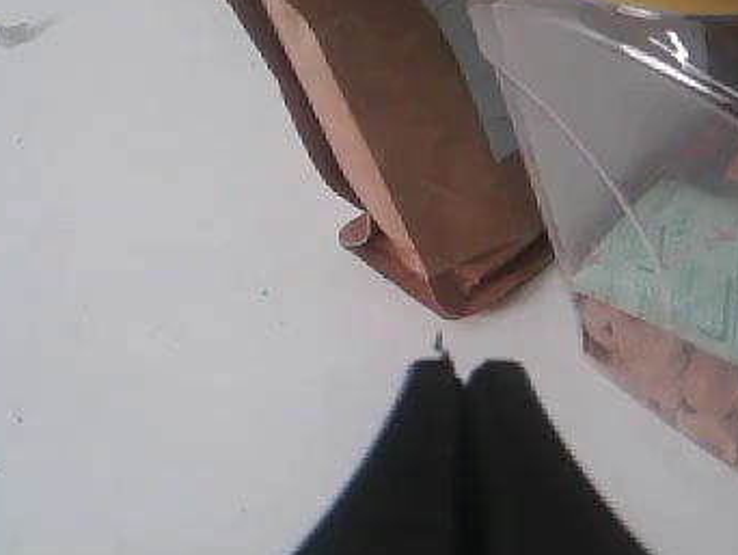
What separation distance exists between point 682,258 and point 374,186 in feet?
0.328

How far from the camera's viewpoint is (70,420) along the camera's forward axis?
12.88 inches

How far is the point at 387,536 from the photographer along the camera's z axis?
83 millimetres

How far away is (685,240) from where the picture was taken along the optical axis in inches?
7.64

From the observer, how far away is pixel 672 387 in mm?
245

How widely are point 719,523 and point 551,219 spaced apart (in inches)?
3.03

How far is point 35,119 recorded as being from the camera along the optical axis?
1.466ft

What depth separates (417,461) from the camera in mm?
94

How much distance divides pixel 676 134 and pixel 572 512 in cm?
10.3

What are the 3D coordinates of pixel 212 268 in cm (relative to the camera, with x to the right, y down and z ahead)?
(-5.0, -0.3, 35.2)

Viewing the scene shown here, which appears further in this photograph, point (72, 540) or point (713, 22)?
point (72, 540)

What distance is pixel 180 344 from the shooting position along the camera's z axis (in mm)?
333

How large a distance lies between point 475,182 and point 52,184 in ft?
0.660

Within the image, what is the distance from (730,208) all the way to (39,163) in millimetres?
313

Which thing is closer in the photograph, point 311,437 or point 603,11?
point 603,11

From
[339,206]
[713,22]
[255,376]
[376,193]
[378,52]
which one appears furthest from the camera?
[339,206]

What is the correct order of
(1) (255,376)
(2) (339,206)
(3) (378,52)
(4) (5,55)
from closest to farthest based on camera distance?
(3) (378,52) < (1) (255,376) < (2) (339,206) < (4) (5,55)

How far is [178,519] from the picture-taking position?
290mm

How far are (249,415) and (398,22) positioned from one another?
0.400 feet

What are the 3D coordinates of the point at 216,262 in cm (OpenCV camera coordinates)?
(-4.9, -0.5, 35.4)

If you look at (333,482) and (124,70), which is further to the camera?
(124,70)

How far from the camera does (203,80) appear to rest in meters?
0.428

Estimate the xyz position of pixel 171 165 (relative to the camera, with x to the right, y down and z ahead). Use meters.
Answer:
(-0.073, -0.042, 0.397)
